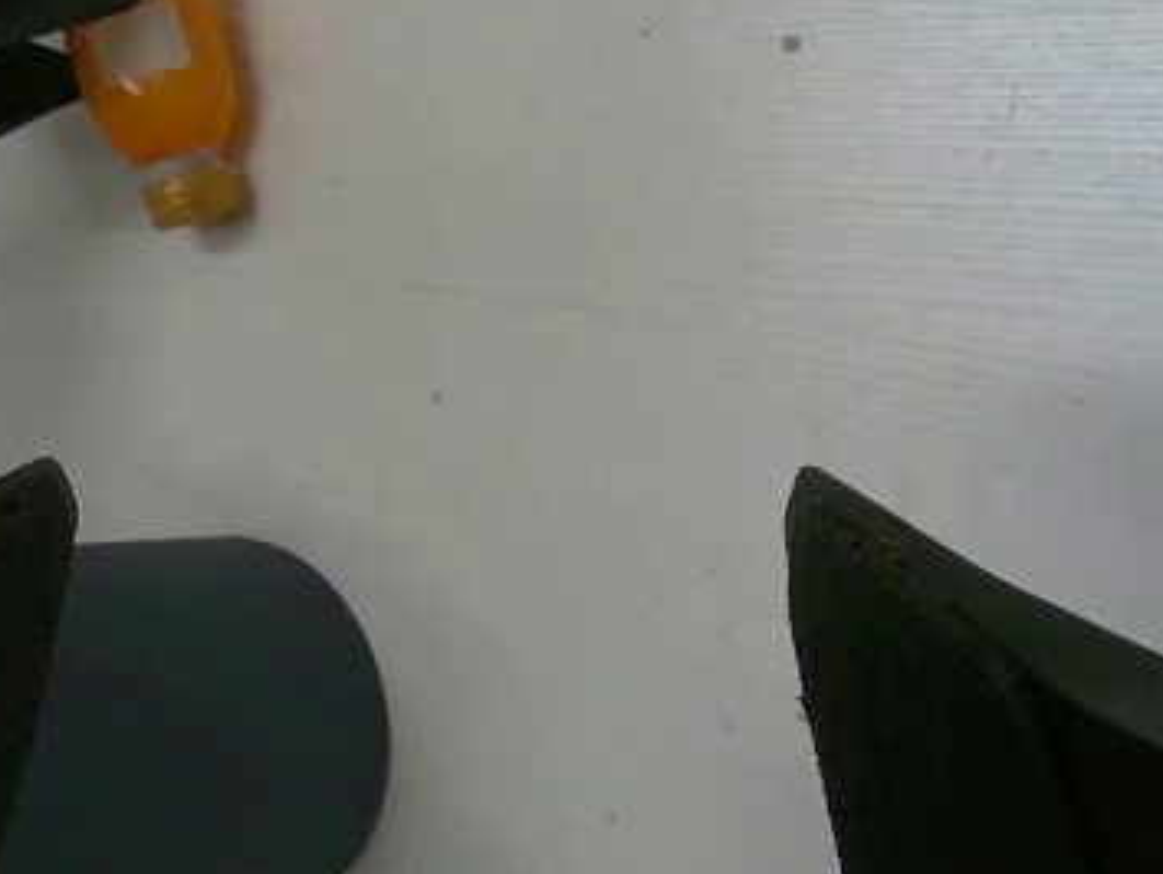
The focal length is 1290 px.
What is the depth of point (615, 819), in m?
0.463
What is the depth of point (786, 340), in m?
0.432
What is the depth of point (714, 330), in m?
0.447
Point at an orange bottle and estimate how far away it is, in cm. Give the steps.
Position in the image: (156, 67)
Edge pixels: (89, 106), (230, 62)
Size in the image = sqrt((230 - 89)**2 + (106 - 62)**2) = 148 px
True size ~ 6.2 cm
Depth = focal length * true size / size in the image = 1290 * 6.2 / 148 = 54.0 cm
